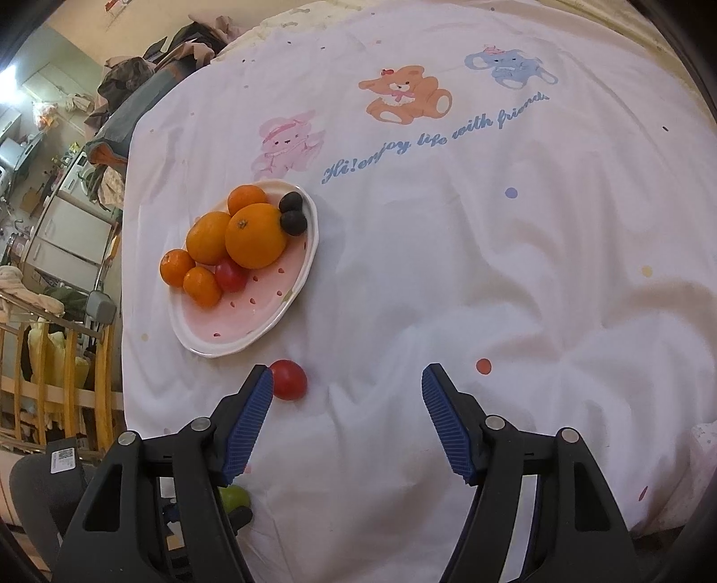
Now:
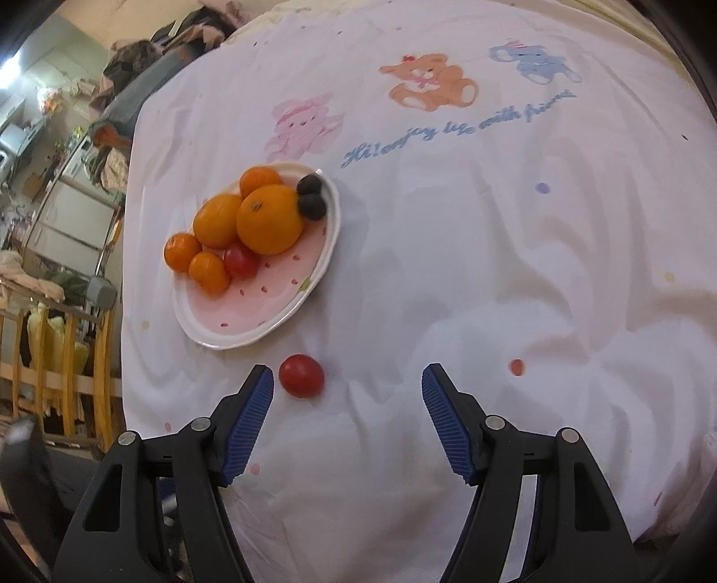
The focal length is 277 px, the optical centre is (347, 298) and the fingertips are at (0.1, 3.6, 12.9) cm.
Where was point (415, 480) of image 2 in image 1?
[389, 477]
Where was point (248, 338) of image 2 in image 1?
[237, 346]
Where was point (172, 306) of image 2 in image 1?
[169, 319]
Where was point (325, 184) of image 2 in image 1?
[306, 201]
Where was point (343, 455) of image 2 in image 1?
[325, 454]
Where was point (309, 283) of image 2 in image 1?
[291, 294]
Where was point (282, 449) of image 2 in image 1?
[270, 449]
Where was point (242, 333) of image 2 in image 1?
[232, 342]
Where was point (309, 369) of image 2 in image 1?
[292, 374]
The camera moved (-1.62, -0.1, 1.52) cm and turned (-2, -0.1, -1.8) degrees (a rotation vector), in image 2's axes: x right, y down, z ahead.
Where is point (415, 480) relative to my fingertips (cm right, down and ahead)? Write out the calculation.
Same point in image 1: (389, 477)
Lens distortion: too large to triangulate
Depth by eye ≈ 13.2 cm
Right of the camera ≈ 3.9 cm
Down from the camera ≈ 10.6 cm
From the fingertips = (right, down, depth) − fingertips = (3.9, 10.6, 13.2) − (0.1, 3.6, 12.9) = (3.8, 7.0, 0.3) cm
Between the fingers? no
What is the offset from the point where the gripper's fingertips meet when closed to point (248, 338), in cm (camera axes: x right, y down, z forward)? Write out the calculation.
Same point in image 1: (237, 346)
Lens distortion: too large to triangulate
Depth by eye ≈ 19.9 cm
Right of the camera ≈ -7.6 cm
Down from the camera ≈ 3.1 cm
From the fingertips = (right, down, depth) − fingertips = (-7.6, 3.1, 19.9) − (0.1, 3.6, 12.9) = (-7.7, -0.5, 7.0) cm
Between the fingers? no
